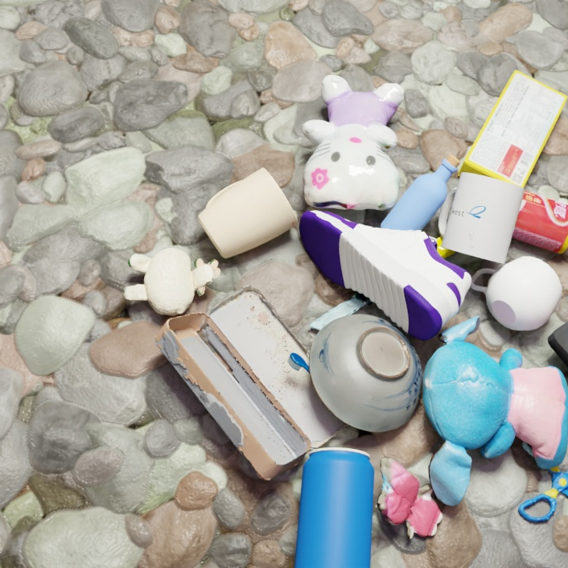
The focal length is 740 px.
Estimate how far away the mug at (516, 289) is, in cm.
94.8
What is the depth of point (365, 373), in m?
0.834
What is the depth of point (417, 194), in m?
0.937
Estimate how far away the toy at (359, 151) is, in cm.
100.0
